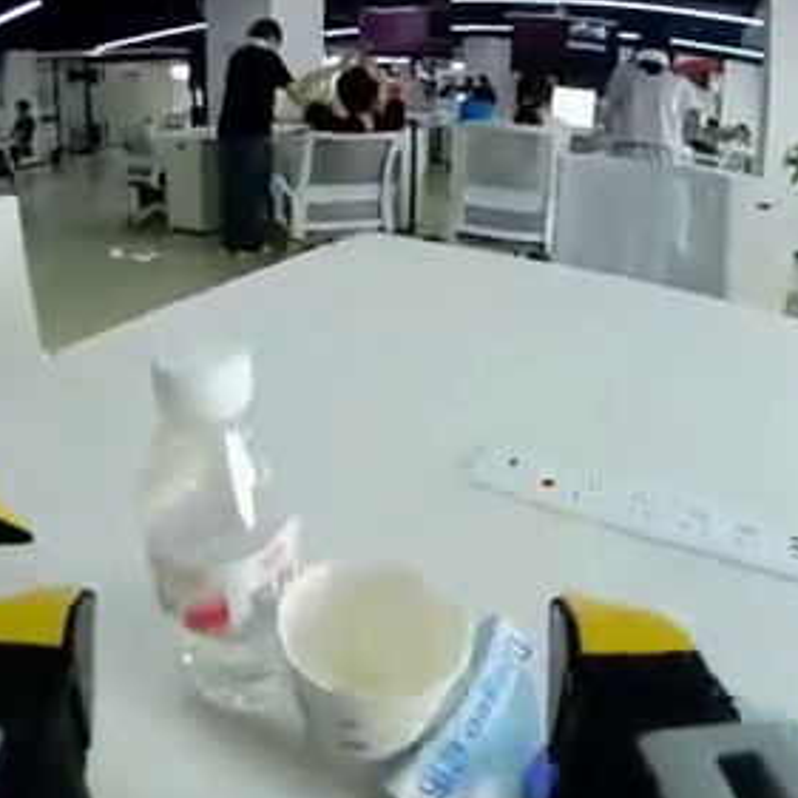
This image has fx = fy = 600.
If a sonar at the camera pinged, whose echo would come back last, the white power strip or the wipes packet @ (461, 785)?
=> The white power strip.
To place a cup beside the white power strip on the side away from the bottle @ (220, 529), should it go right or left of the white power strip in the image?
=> Right.
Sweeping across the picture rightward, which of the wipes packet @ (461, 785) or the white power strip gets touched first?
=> The wipes packet.
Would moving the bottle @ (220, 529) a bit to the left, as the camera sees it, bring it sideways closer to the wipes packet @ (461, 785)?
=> No.
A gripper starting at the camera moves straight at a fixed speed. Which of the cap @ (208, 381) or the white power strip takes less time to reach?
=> The cap.
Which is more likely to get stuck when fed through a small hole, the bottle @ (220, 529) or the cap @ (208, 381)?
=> The bottle.
